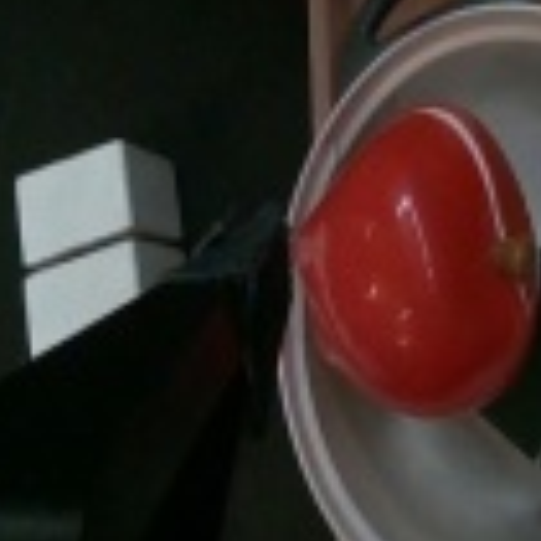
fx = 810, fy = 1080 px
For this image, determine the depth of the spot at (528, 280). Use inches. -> 6.6 inches
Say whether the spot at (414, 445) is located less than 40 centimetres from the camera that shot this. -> yes
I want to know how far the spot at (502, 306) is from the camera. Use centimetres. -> 16.7 centimetres
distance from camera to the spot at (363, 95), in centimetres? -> 20.3 centimetres
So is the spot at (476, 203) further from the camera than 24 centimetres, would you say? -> no
